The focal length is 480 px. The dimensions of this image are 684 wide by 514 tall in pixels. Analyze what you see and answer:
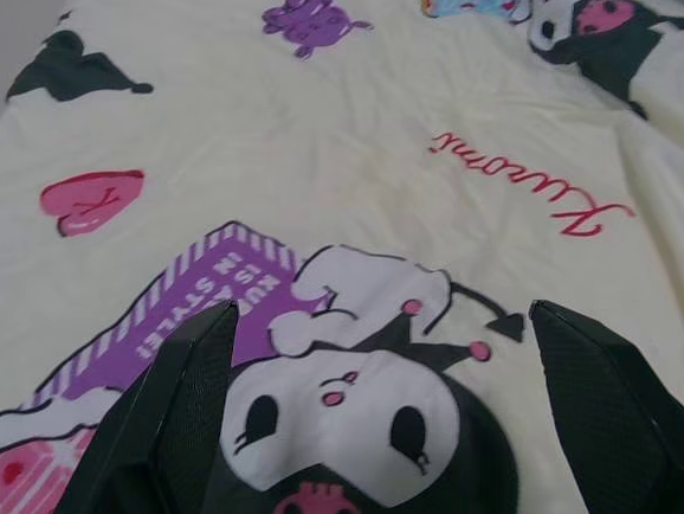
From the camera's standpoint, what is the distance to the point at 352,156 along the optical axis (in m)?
0.330

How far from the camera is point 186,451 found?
76mm

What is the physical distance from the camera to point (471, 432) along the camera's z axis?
0.671 ft

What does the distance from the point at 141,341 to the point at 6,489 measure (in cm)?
7.8

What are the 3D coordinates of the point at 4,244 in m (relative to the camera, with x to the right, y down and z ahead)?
(-0.202, -0.007, 0.283)

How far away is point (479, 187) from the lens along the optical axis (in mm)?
305

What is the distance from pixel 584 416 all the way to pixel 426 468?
0.125 metres

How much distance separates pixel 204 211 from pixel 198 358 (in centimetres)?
22.1

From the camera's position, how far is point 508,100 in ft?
1.215

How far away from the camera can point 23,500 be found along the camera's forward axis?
0.198 meters

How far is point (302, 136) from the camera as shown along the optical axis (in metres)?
0.348

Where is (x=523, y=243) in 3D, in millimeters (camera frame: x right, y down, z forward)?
(103, -8, 273)

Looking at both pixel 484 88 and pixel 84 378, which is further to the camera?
pixel 484 88

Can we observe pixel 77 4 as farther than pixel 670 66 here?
Yes

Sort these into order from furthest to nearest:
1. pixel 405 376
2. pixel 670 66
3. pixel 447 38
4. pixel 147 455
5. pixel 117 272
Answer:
1. pixel 447 38
2. pixel 670 66
3. pixel 117 272
4. pixel 405 376
5. pixel 147 455

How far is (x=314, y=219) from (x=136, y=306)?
10.9cm

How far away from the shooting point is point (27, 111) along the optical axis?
0.381 m

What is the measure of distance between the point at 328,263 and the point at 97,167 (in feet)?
0.619

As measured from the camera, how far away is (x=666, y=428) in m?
0.069

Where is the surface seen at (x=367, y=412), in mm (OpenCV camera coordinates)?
(11, 67, 207)

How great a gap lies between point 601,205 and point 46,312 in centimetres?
31.6

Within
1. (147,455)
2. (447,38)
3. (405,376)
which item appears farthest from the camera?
(447,38)
